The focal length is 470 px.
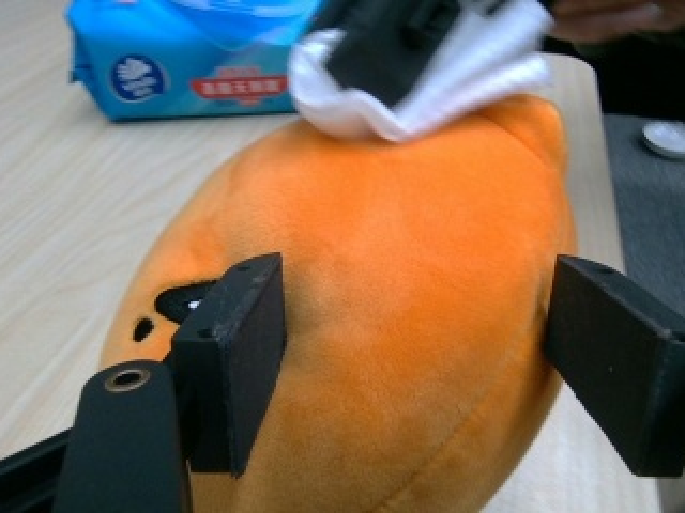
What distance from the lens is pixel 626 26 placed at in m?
0.169

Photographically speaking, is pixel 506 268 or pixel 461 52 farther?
pixel 461 52

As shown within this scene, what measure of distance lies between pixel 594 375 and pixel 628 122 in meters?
1.727

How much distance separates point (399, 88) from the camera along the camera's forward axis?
11.6 cm

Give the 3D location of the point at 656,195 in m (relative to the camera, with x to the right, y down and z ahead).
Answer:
(0.869, -0.169, 1.220)

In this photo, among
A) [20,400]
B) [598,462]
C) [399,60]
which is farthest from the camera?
[20,400]

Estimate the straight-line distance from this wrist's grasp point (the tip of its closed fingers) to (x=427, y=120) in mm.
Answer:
42

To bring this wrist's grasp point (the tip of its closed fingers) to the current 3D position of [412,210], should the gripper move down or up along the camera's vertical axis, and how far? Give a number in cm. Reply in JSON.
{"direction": "up", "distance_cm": 1.8}

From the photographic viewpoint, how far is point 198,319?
0.227ft

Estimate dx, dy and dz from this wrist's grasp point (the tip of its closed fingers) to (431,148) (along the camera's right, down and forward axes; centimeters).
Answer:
(0.4, -3.5, 0.3)

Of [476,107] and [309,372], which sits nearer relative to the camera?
[309,372]

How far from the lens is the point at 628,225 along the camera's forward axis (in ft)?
3.772

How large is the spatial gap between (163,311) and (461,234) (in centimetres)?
6.1

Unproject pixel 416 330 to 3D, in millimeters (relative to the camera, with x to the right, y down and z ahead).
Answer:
(13, 13, 81)

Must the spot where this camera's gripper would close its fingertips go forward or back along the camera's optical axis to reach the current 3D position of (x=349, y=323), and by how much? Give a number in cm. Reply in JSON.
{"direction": "back", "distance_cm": 2.7}

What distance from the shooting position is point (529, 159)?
11.3cm

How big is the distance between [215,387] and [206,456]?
0.43 inches

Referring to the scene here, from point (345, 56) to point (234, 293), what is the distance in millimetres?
66

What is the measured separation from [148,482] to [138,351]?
50 millimetres

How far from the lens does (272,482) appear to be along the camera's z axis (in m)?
0.079

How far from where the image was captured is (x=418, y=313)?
82 millimetres

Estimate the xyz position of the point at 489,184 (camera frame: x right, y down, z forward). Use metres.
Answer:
(0.036, -0.018, 0.113)

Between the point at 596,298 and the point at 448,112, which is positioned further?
the point at 448,112

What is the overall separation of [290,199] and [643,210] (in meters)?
1.363

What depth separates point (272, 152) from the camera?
0.365 ft

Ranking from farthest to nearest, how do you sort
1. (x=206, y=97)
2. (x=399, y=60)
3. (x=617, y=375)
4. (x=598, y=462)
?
(x=206, y=97) → (x=598, y=462) → (x=399, y=60) → (x=617, y=375)

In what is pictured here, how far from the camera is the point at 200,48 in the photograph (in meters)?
0.284
